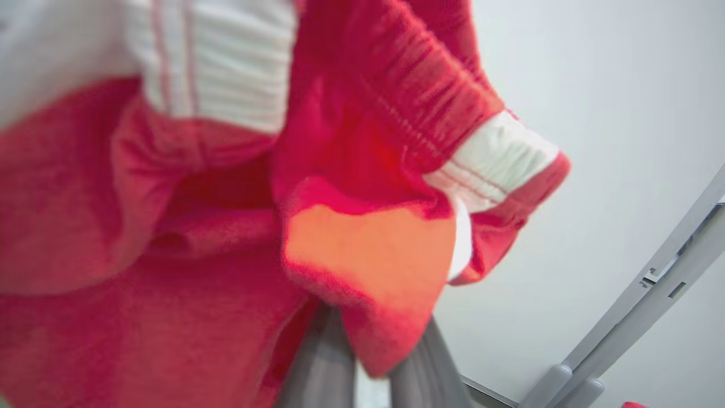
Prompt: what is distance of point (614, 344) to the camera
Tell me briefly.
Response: The depth at point (614, 344) is 0.521 meters.

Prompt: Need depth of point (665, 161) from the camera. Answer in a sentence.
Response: The estimated depth of point (665, 161) from the camera is 0.418 meters.

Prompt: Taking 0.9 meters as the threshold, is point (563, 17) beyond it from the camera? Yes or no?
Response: No.

